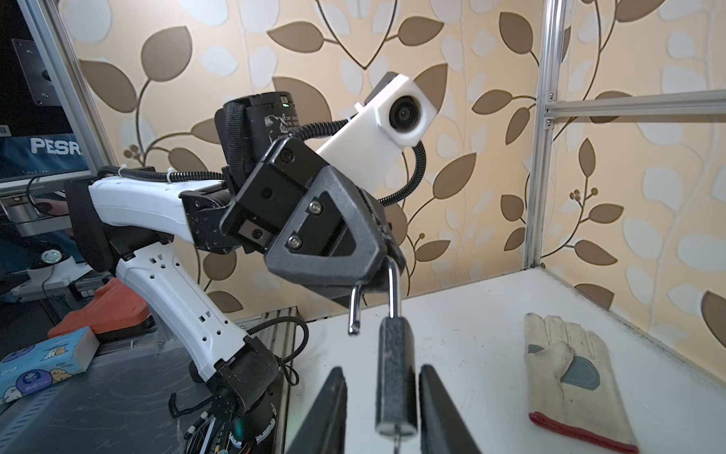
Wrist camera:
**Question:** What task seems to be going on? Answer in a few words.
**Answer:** Opening a padlock

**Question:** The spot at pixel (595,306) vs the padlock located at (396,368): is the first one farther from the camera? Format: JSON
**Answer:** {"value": true}

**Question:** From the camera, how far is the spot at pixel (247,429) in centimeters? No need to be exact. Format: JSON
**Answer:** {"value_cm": 43}

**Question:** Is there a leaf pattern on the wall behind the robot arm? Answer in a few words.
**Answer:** Yes, there is.

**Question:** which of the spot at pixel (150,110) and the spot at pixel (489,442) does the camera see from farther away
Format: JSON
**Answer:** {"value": "spot at pixel (150,110)"}

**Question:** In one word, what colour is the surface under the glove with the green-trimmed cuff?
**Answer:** White, though the glove's cuff trim is red, not green.

